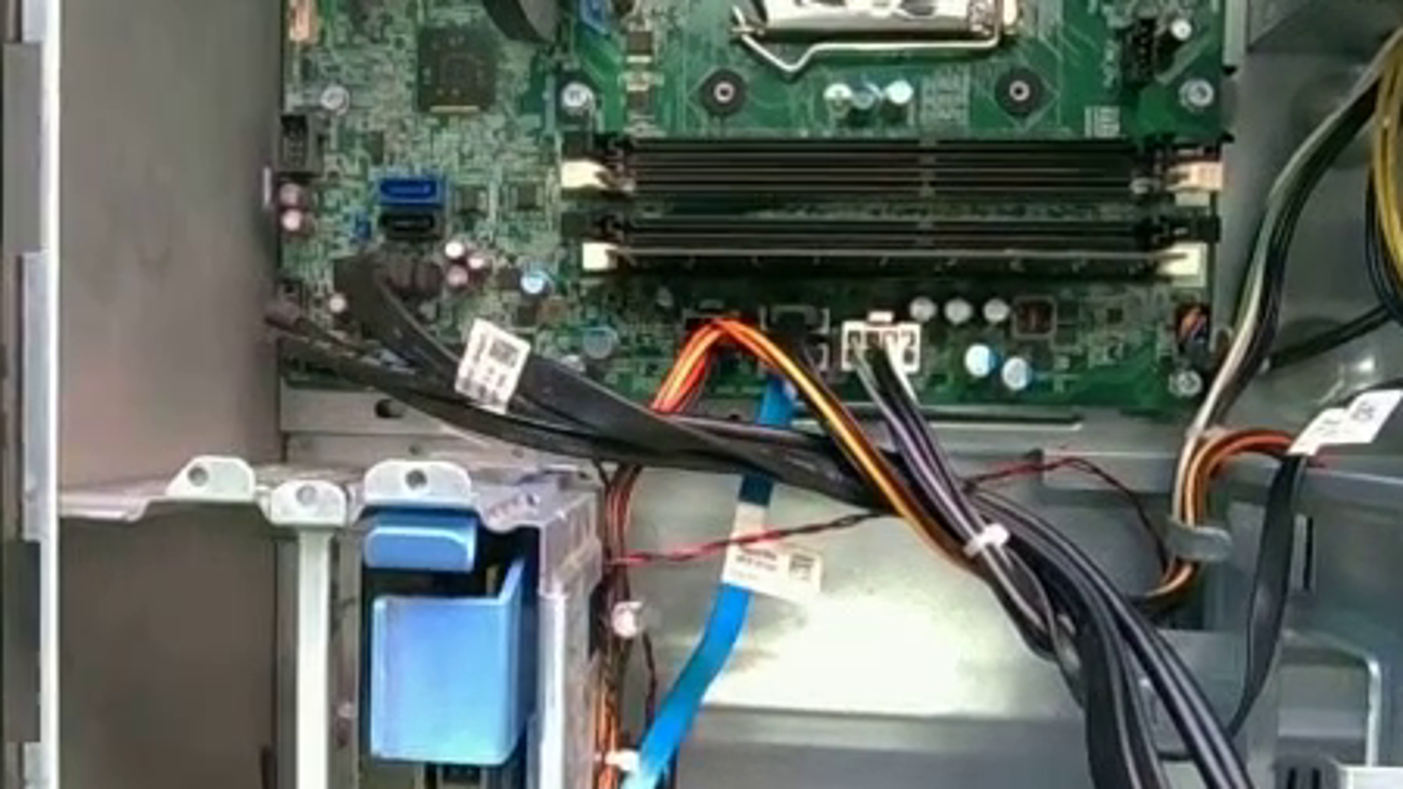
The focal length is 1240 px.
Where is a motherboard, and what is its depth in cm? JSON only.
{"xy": [799, 14], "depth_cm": 31.5}
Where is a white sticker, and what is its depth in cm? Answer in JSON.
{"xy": [494, 357], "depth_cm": 26.0}
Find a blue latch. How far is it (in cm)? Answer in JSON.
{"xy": [444, 662], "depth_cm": 19.5}
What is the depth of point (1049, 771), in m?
0.338
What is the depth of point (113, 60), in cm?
25.4
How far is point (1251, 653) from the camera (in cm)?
24.6
